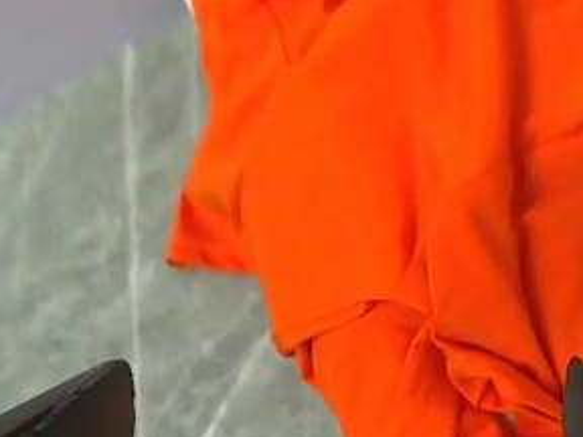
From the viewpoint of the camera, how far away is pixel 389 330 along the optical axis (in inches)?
11.22

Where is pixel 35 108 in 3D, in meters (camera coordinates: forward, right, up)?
(0.532, -0.162, 0.069)

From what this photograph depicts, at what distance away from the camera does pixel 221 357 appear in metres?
0.412

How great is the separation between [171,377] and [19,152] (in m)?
0.192

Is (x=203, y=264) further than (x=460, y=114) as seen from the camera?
Yes

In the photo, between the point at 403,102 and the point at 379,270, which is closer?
the point at 379,270

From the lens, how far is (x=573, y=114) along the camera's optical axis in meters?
0.282

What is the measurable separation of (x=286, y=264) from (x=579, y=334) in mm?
114

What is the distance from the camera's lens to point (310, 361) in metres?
0.319

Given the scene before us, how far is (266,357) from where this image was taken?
1.321 feet

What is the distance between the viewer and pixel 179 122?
1.581 feet

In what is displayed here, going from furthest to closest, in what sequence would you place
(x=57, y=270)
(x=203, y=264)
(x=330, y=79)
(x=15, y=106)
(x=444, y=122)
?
(x=15, y=106) > (x=57, y=270) > (x=203, y=264) > (x=330, y=79) > (x=444, y=122)

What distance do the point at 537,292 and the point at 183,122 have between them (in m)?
0.270

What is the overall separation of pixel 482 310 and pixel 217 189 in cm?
15.7

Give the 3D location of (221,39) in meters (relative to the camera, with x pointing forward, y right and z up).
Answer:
(0.386, -0.032, 0.083)

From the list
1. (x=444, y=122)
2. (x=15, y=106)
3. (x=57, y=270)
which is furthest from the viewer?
(x=15, y=106)

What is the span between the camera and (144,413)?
0.416 metres

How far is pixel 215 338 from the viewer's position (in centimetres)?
41.7

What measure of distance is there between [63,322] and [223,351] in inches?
4.06

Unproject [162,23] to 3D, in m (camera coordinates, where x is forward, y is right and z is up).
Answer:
(0.515, -0.078, 0.120)

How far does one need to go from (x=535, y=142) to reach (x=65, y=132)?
322 mm

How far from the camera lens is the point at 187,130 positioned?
47.7 centimetres

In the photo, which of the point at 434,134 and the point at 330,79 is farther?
the point at 330,79
